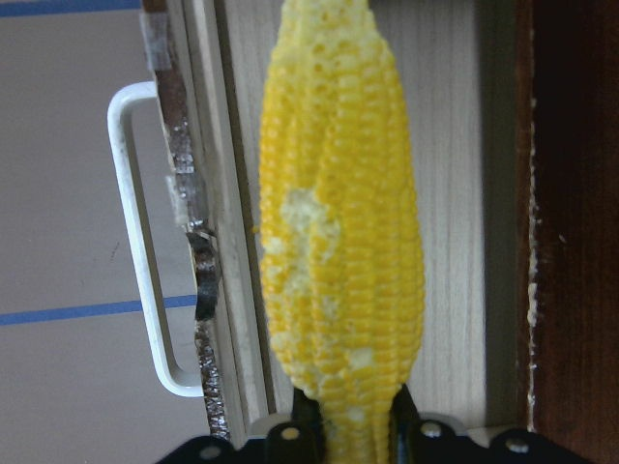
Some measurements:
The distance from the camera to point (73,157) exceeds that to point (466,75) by 10.5 centimeters.
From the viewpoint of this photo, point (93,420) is 40.6 centimeters away.
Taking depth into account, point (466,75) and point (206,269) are 17.3 centimeters apart.
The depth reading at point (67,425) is 40.4 centimeters.
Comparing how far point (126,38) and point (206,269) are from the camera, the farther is point (126,38).
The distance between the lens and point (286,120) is 11.6 centimeters.
